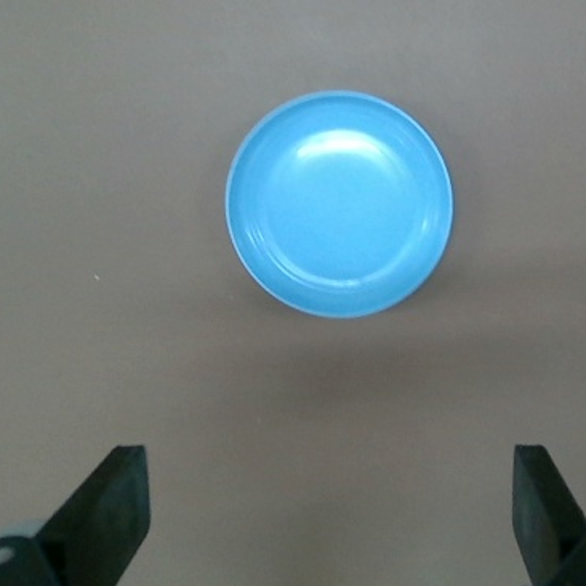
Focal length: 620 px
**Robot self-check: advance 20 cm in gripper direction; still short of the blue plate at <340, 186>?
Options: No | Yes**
Yes

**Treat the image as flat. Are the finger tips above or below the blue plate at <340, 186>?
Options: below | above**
below

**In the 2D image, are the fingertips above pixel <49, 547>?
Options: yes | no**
yes

